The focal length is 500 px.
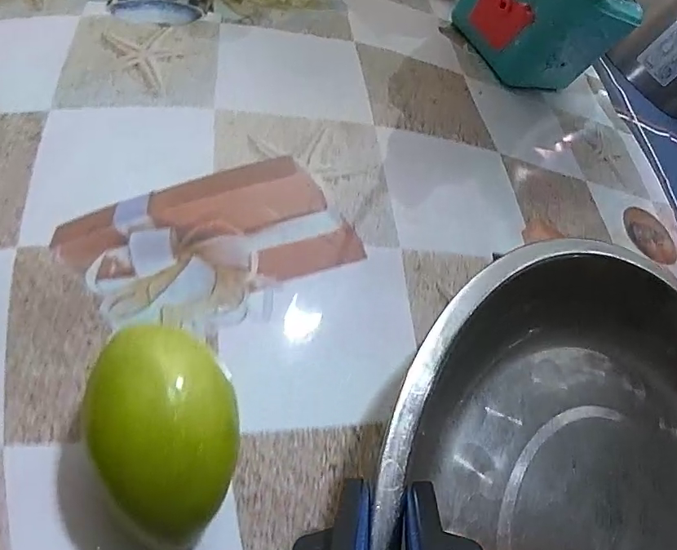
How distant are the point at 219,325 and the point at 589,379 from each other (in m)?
0.148

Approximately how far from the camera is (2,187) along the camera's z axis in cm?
14.4

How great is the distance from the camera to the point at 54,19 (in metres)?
0.184

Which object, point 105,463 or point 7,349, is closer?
point 105,463

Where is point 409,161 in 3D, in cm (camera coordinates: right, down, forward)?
(2.9, -4.8, 20.6)

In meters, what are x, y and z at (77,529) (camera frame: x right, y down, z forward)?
(-0.071, 0.064, 0.108)

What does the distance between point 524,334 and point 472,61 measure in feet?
0.587

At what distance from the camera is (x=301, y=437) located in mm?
141

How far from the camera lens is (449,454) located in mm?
150

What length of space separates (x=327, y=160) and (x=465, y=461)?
0.398 ft

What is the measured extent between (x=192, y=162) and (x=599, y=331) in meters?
0.177

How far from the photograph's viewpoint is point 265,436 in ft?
0.451

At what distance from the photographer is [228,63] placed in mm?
201

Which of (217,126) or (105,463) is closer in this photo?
(105,463)

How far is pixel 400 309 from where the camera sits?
17.2 centimetres

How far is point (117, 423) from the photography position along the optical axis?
0.096 m

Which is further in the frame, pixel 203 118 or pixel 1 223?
pixel 203 118

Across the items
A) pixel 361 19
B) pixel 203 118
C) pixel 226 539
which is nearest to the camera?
pixel 226 539

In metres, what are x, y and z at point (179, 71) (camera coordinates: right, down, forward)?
(-0.066, -0.086, 0.190)

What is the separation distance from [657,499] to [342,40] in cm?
26.5

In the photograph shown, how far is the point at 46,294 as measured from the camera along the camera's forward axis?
5.28 inches

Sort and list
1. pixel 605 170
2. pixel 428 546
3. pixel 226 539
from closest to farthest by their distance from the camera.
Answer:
pixel 428 546
pixel 226 539
pixel 605 170

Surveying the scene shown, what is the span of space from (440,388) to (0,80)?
208mm
